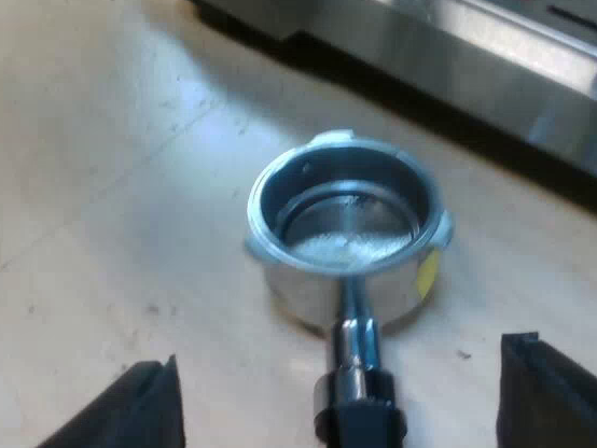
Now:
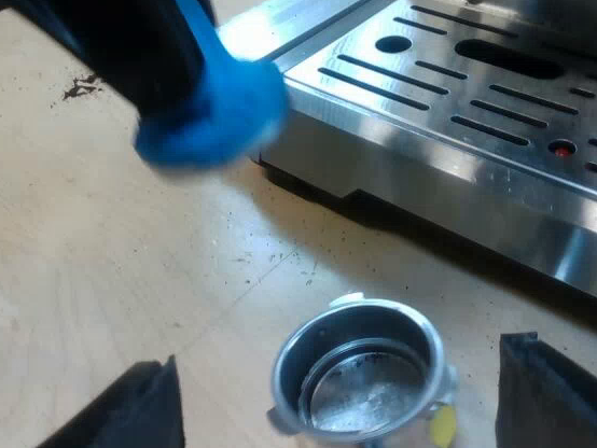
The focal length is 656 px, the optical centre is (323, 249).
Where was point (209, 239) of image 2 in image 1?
[131, 81]
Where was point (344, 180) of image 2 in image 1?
[285, 20]
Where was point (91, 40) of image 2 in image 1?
out of view
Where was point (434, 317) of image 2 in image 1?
hidden
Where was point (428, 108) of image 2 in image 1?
out of view
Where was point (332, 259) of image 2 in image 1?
[269, 109]
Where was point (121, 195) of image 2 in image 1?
[29, 28]
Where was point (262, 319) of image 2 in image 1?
[190, 168]
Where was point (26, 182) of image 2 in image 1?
out of view
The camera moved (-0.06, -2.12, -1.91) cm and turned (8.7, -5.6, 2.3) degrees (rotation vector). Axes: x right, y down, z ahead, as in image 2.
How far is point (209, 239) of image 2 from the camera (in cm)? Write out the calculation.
Match in image 1: (131, 81)
Lens distortion: small
With the camera's turn undone = (131, 81) rotated by (-8.7, 5.6, -2.3) degrees = (199, 193)
Shift in y = 193 − 239 = -46 px
Pixels from centre = 193 − 249 = -56 px
Depth = (focal length × move down − pixels from centre × move ahead) / shift = (656 × (-2.12) − (-56) × (-1.91)) / (-46) = (-1390.72 − 106.96) / (-46) = -1497.68 / (-46) = 32.6 cm
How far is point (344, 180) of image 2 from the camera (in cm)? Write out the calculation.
Match in image 1: (285, 20)
Lens distortion: small
With the camera's turn undone = (285, 20) rotated by (-8.7, 5.6, -2.3) degrees = (343, 128)
Shift in y = 128 − 180 = -52 px
Pixels from centre = 128 − 249 = -121 px
Depth = (focal length × move down − pixels from centre × move ahead) / shift = (656 × (-2.12) − (-121) × (-1.91)) / (-52) = (-1390.72 − 231.11) / (-52) = -1621.83 / (-52) = 31.2 cm
